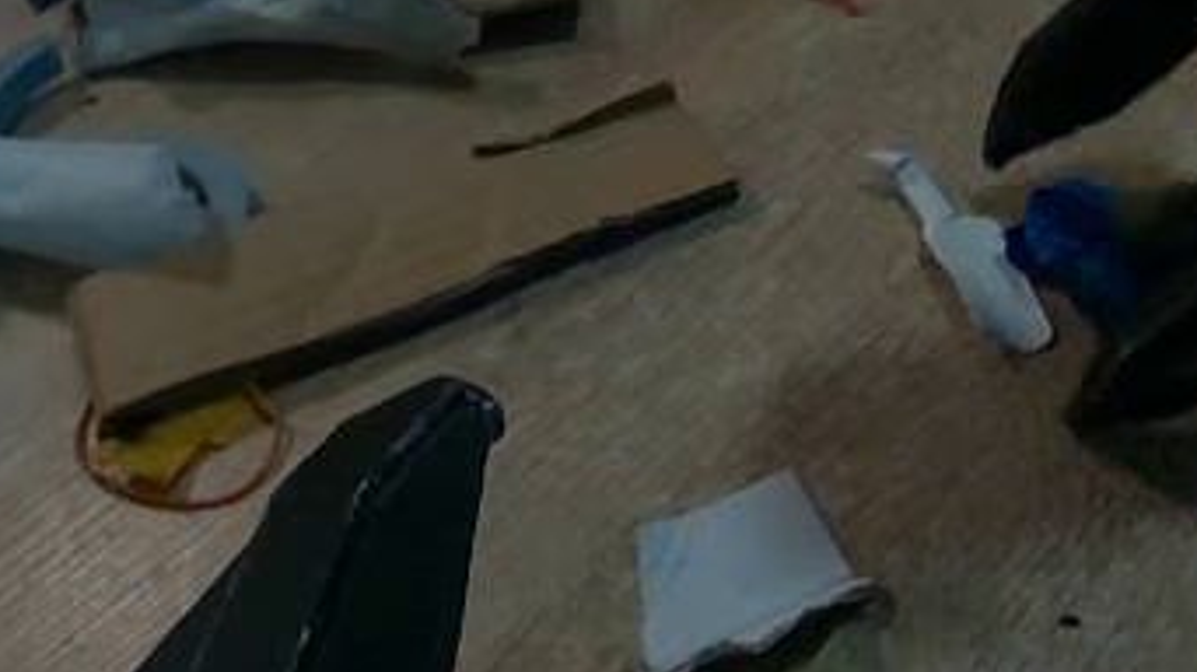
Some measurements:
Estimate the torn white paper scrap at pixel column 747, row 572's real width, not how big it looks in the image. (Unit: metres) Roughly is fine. 0.04 metres.
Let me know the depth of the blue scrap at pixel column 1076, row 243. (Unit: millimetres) 289 millimetres.
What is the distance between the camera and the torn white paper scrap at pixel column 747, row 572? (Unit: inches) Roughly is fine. 10 inches.
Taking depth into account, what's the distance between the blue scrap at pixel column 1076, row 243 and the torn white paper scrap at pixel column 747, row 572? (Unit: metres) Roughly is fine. 0.10 metres.
